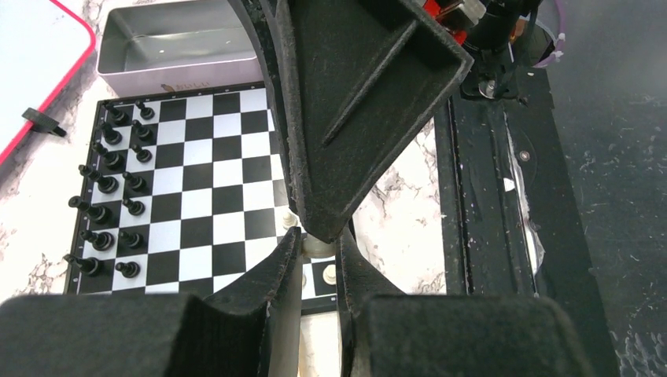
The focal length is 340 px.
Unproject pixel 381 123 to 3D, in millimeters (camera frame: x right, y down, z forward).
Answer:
(16, -25, 122)

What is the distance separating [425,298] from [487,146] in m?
0.407

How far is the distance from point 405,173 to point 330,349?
0.200 meters

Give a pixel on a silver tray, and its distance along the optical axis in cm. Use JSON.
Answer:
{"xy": [176, 71], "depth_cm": 39.0}

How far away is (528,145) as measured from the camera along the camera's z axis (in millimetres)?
395

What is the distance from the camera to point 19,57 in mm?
379

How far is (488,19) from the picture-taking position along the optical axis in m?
0.402

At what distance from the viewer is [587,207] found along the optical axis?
1.195 feet

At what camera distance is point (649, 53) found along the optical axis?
45.0cm

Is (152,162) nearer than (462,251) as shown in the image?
No

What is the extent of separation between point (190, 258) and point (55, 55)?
0.307 meters

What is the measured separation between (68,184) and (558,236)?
53.6 centimetres

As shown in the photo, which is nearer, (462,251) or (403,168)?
(462,251)

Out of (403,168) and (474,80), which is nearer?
(403,168)

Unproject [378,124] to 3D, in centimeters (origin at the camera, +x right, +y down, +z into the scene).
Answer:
(1.5, -2.4, 12.1)

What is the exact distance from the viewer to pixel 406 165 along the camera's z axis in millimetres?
390

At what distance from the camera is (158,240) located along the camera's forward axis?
0.337 m

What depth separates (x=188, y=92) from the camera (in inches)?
16.25
